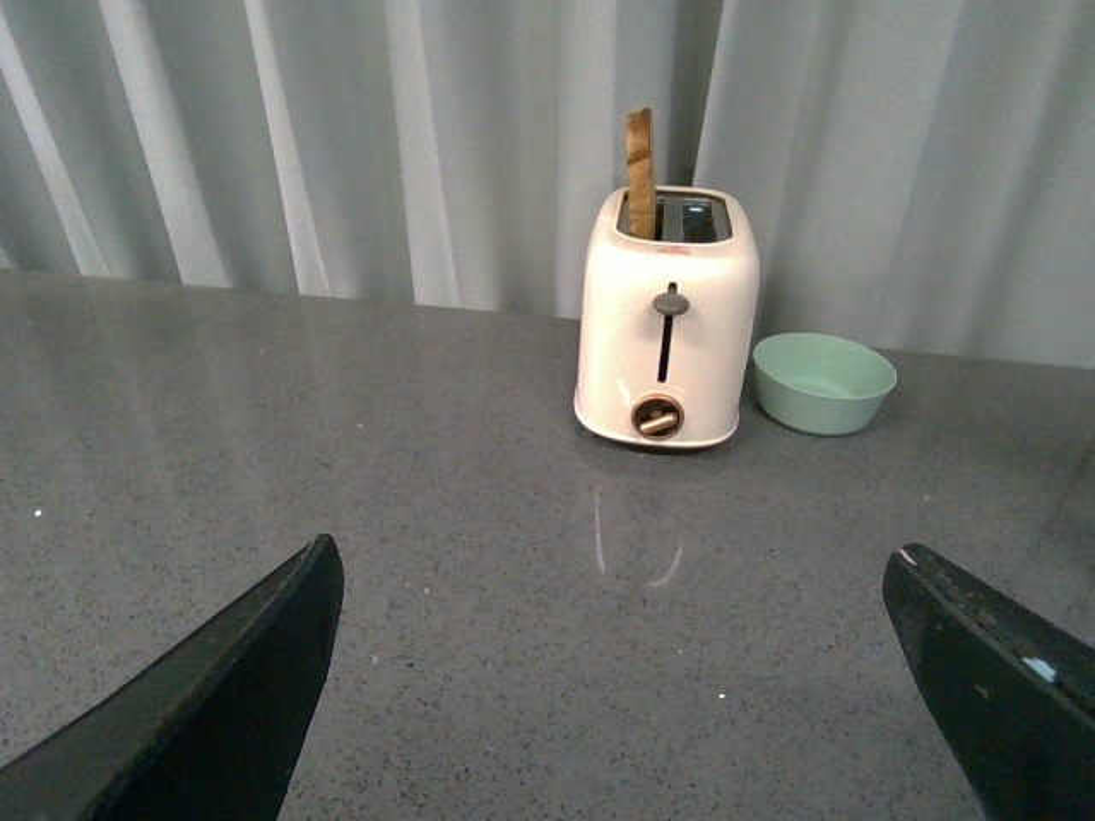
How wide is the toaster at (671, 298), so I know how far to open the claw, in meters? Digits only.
0.123

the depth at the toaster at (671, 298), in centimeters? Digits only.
45.5

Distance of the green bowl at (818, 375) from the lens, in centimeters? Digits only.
65.1

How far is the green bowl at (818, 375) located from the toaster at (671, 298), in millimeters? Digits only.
267

